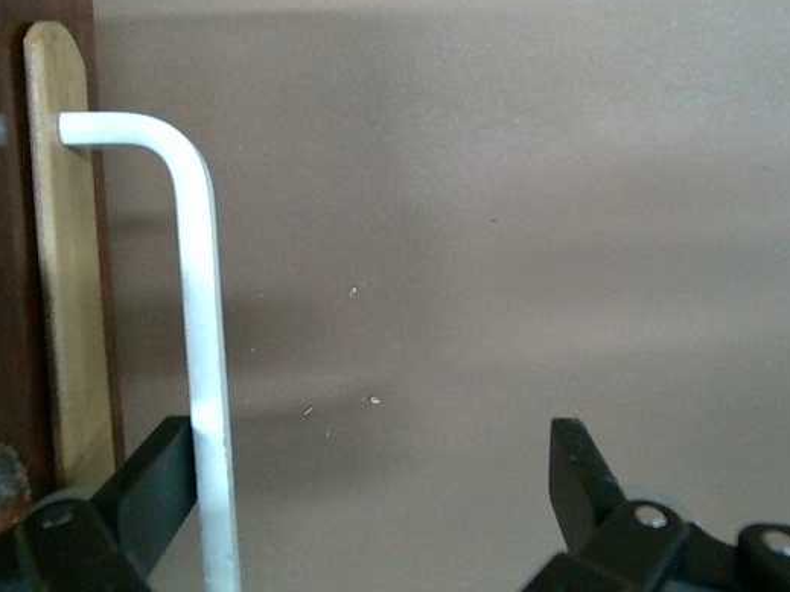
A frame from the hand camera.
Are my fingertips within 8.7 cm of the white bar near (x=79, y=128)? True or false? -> False
